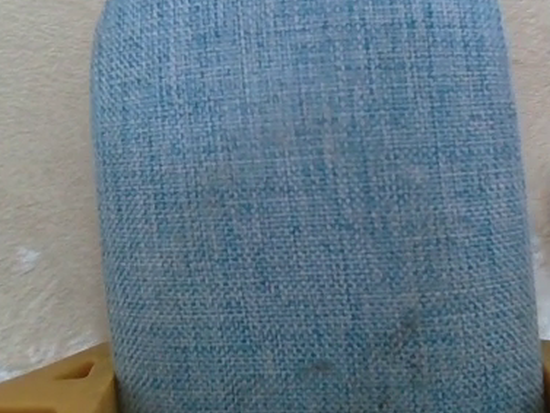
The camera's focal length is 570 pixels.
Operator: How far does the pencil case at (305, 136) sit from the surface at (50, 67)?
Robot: 5.9 cm.
